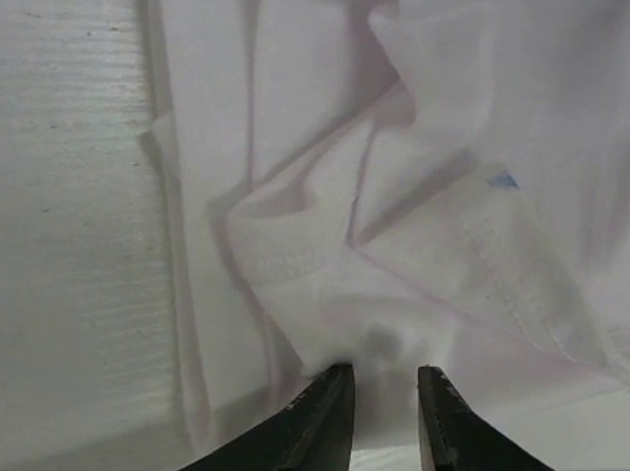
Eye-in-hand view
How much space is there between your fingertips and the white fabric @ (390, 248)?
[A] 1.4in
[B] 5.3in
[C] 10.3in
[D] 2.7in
[A]
